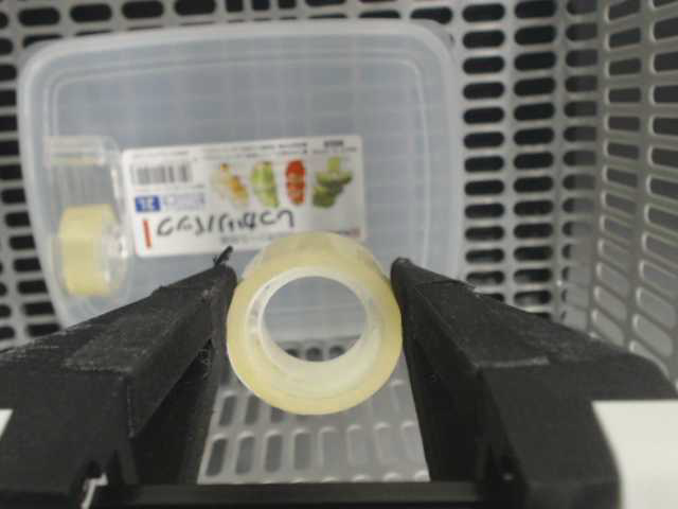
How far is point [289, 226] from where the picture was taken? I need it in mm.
about 333 millimetres
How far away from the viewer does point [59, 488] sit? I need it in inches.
about 3.4 inches
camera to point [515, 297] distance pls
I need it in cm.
about 43.3 centimetres
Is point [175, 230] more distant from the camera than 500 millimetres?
no
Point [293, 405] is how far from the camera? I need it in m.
about 0.162 metres
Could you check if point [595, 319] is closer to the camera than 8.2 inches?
no
